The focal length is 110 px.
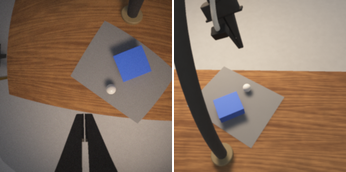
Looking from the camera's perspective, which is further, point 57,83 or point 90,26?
point 57,83

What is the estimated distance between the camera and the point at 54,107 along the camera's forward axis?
1396 millimetres

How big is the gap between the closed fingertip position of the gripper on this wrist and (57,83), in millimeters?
412

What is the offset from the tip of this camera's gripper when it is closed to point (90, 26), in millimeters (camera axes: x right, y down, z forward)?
(20, -290, 288)

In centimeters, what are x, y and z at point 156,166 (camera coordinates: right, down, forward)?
(115.5, 132.9, 112.8)

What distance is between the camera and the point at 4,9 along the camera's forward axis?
1.408m

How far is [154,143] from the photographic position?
1.086 metres

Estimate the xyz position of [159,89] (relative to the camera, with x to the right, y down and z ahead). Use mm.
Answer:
(308, 16, 375)

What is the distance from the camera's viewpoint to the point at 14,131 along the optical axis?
1.925 m

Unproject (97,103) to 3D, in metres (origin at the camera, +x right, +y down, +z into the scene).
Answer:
(0.052, 0.078, 0.468)

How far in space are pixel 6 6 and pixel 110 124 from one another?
9.571 feet

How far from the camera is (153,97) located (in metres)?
0.388

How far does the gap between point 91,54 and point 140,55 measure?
0.200 metres

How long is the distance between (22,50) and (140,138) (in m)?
1.513

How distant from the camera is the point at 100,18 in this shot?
0.390 m

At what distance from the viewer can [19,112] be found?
1686 mm

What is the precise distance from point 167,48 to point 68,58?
0.437m

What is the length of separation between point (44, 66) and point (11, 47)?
331 mm

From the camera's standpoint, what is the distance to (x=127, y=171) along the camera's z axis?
4.233 ft

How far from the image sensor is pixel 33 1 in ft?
1.509

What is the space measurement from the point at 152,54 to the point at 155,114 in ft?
0.855
